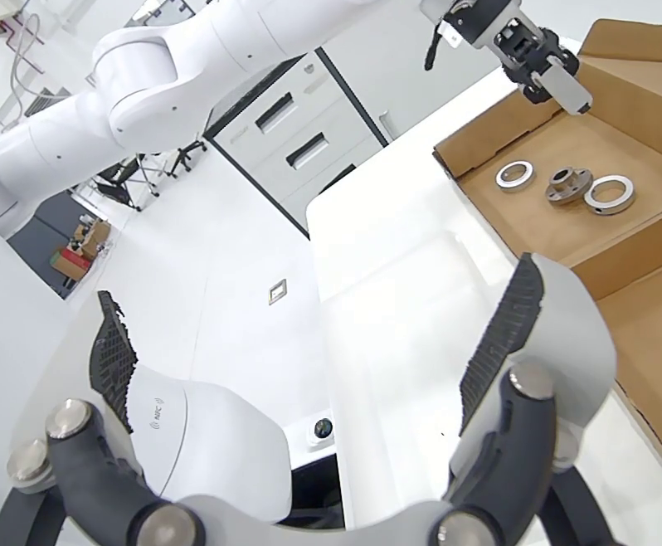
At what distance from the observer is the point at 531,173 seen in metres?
0.55

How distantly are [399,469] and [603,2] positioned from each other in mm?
2564

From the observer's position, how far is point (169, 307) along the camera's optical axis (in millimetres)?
3126

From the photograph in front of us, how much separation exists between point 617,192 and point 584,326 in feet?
1.59

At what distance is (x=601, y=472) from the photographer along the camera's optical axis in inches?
12.68

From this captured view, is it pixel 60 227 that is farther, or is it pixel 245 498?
pixel 60 227

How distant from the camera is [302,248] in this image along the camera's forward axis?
237.8 cm

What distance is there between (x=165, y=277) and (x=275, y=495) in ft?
11.10

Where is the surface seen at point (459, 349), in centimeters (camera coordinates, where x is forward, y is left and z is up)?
(47.0, -14.6, -9.1)

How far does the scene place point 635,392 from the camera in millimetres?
337

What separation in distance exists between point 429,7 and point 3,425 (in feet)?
1.71

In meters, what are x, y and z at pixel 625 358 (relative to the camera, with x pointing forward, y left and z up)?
(0.358, -0.266, -0.078)

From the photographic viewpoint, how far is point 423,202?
67.3 cm

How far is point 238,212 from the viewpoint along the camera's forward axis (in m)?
3.37

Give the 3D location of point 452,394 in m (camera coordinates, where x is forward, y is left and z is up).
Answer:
(0.442, -0.129, -0.135)

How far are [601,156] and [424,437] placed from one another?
420 millimetres

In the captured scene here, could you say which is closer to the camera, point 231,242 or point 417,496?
point 417,496

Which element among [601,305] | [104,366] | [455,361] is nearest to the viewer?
[104,366]

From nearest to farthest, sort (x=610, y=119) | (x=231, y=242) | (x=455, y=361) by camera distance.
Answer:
1. (x=455, y=361)
2. (x=610, y=119)
3. (x=231, y=242)

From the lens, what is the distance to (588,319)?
0.258ft

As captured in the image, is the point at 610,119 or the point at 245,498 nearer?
the point at 245,498

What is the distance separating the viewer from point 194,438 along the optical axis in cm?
47.4

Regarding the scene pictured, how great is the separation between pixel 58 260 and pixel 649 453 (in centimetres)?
594.0
